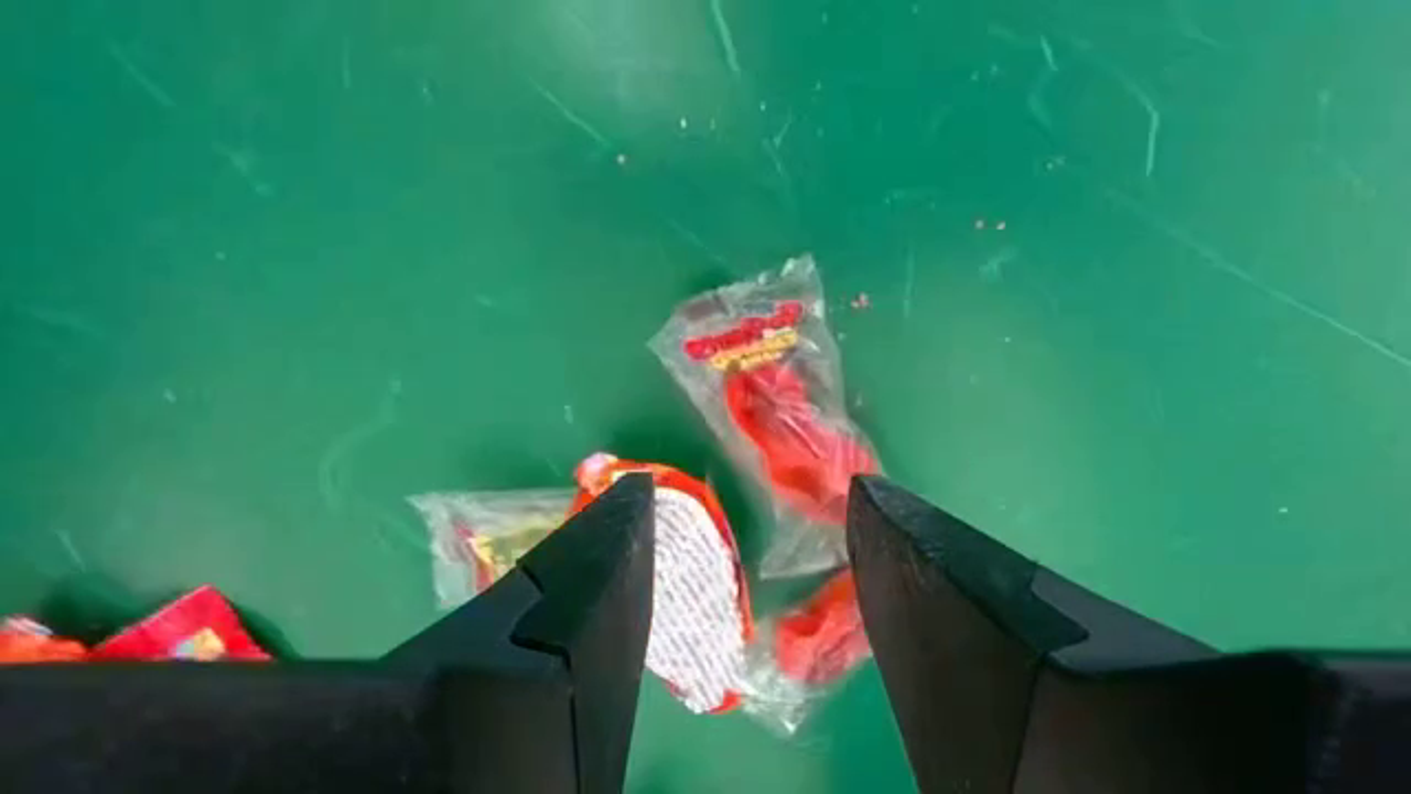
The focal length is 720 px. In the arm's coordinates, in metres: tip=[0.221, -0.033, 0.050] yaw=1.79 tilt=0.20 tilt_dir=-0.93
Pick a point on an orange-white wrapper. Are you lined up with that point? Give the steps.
Orange-white wrapper: pixel (695, 576)
Where the gripper would land: (794, 384)
Error right in the picture ~ -0.019 m
Error up in the picture ~ -0.043 m
Picture right, in the arm's axes = (cos(yaw), sin(yaw)) = (cos(1.79), sin(1.79)) = (-0.217, 0.976)
Picture up, in the arm's axes = (-sin(yaw), cos(yaw)) = (-0.976, -0.217)
Move = error right * picture right + error up * picture up = -0.019 * (-0.217, 0.976) + (-0.043) * (-0.976, -0.217) = (0.046, -0.009) m
Goal = tip + move = (0.221, -0.033) + (0.046, -0.009) = (0.267, -0.042) m
Distance to move = sqrt(0.046**2 + (-0.009)**2) = 0.047 m
Lined up (within 0.02 m)? 0.047 >= 0.02, so no
